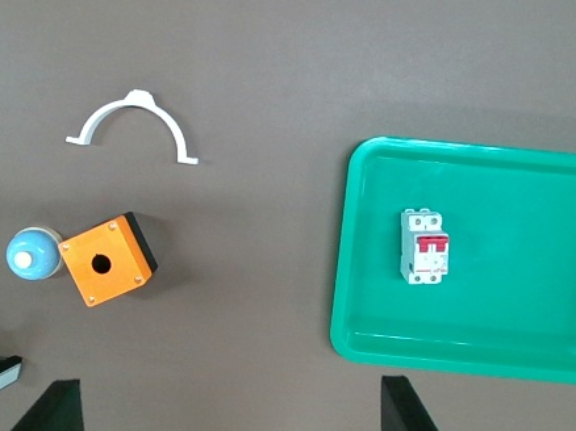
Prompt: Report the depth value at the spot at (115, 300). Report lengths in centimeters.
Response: 61.6cm

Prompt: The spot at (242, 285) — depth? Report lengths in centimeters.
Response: 61.4cm

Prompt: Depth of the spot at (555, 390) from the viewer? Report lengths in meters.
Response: 0.638m

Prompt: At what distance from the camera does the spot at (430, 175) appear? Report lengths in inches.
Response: 23.3in

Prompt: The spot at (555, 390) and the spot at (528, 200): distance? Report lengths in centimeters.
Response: 24.1cm

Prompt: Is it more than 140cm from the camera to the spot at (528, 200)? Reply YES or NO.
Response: NO

